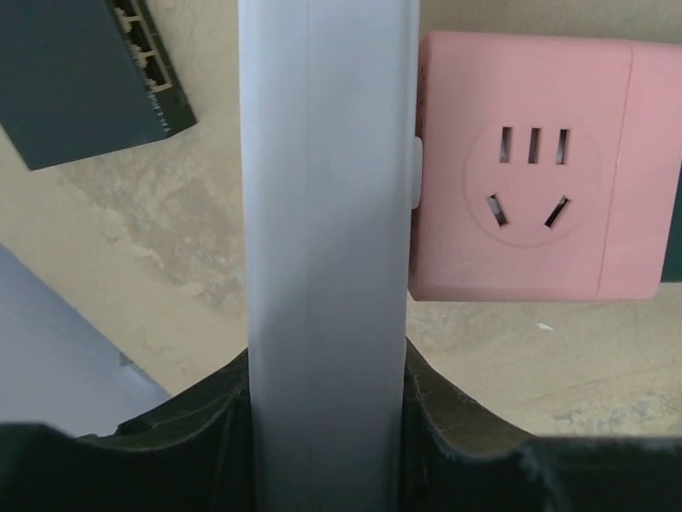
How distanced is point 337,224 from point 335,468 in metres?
0.05

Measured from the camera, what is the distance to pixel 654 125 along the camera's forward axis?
9.5 cm

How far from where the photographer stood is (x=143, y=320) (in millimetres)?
337

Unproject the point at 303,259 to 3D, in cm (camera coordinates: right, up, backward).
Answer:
(-0.7, -0.1, -8.0)

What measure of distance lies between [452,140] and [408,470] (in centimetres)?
6.7

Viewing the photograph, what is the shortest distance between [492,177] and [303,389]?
0.06 meters

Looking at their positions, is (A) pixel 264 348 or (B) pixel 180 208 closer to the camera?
(A) pixel 264 348

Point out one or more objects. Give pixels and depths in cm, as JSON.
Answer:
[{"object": "black network switch", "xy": [64, 75], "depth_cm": 21.6}, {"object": "pink socket cube", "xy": [544, 165], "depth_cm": 9.6}, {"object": "white power strip", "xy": [328, 192], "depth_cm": 7.8}]

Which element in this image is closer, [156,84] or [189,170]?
[156,84]

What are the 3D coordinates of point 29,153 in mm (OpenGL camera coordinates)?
(-165, 55, -250)

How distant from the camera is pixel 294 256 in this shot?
0.08 m

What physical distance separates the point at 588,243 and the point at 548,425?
0.666 feet

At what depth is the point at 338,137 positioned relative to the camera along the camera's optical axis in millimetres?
76

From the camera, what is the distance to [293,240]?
0.262ft

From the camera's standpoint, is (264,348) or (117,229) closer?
(264,348)

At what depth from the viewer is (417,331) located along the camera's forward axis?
10.15 inches

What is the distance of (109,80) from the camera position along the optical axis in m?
0.21

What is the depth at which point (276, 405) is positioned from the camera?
0.09 m
